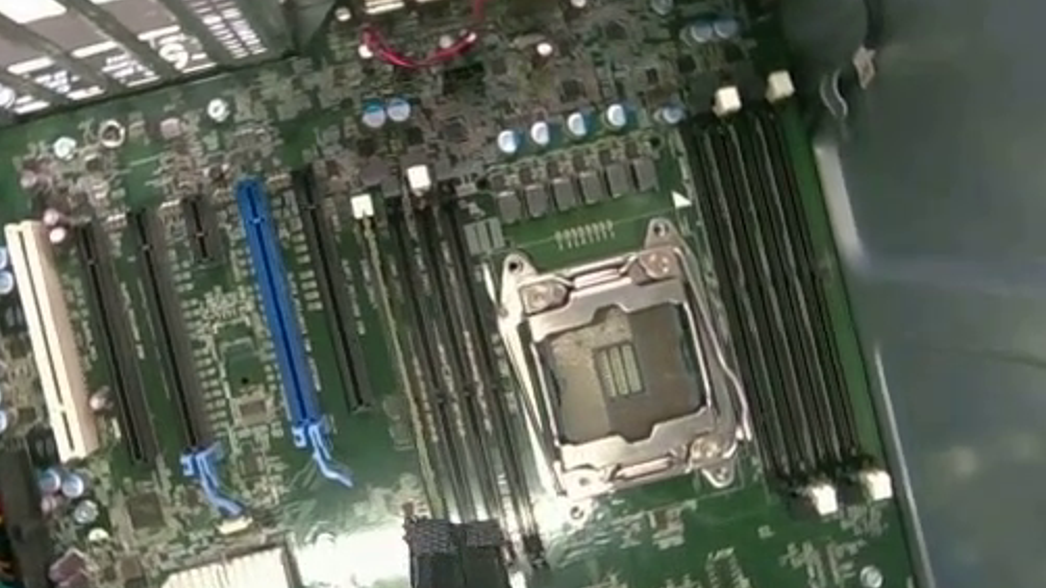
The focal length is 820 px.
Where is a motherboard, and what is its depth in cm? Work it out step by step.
Pixel: (307, 305)
Edge pixels: (38, 468), (835, 272)
Size in pixels = sqrt((835 - 38)^2 + (468 - 272)^2) = 821 px
Actual size: about 31.0 cm
Distance = focal length * actual size / size in pixels = 820 * 31.0 / 821 = 31.0 cm
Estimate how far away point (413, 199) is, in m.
0.307
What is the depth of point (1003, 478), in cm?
25.3
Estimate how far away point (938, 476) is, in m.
0.286
